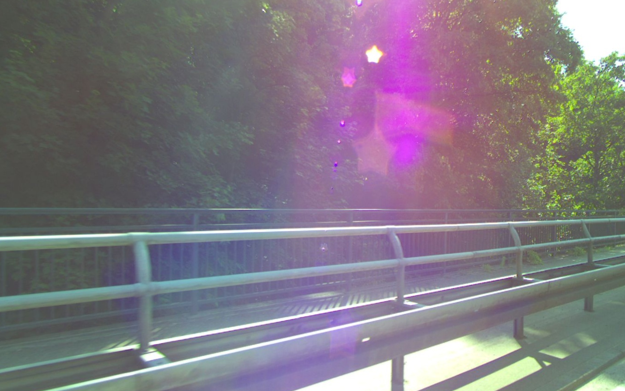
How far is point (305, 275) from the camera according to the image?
12937mm

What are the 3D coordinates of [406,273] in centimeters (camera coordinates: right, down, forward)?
(301, 239, 1452)

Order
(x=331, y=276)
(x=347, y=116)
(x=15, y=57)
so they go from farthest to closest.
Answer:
1. (x=347, y=116)
2. (x=331, y=276)
3. (x=15, y=57)

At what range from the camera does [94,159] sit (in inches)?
309

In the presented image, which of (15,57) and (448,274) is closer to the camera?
(15,57)

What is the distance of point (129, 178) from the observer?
8662mm

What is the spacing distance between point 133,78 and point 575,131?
29136mm

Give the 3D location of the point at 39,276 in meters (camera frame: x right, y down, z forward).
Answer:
(-3.58, 1.03, 6.14)

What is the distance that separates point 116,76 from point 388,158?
9571 mm

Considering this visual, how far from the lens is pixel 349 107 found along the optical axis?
13.1m

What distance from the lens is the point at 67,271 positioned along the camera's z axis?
6268mm

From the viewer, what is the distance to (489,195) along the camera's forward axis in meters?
18.8

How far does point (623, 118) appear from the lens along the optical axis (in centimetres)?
2621

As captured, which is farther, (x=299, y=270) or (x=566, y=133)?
(x=566, y=133)

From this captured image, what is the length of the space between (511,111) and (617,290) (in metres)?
16.6

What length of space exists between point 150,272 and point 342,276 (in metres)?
7.91

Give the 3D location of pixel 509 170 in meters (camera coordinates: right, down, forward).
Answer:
(7.44, -0.89, 17.08)

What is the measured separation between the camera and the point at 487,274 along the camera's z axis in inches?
327

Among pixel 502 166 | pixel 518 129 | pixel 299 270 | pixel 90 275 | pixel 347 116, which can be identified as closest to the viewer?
pixel 90 275

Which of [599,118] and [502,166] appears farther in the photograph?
[599,118]

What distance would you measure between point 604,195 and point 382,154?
17.6 metres

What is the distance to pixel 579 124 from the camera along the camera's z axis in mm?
27556

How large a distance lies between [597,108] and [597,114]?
1.20 feet
